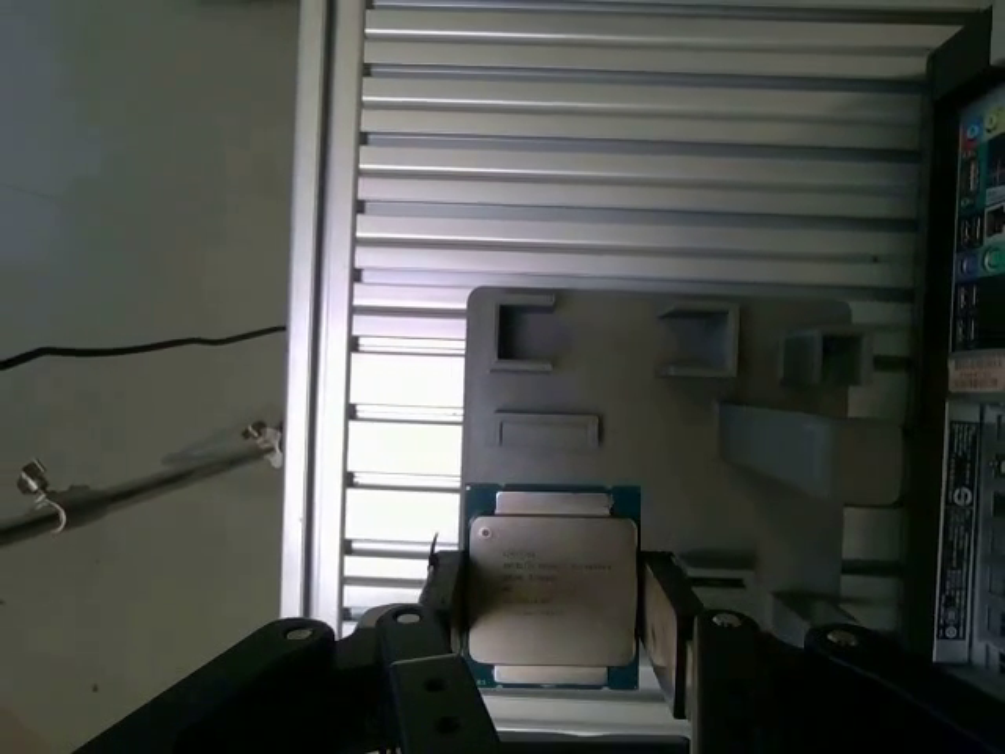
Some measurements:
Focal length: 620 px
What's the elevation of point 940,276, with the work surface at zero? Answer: Its height is 1.6 centimeters.
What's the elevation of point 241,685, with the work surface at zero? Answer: Its height is 27.0 centimeters.
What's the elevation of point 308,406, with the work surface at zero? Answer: It's 0.0 centimeters up.
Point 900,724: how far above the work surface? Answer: It's 26.3 centimeters up.
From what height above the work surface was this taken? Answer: The camera is at 35.9 centimeters.
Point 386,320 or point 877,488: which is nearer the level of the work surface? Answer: Point 386,320 is lower.
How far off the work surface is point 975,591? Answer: It's 1.6 centimeters up.
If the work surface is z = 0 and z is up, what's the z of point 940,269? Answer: It's 1.6 centimeters up.
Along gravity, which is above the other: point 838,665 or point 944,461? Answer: It's point 838,665.
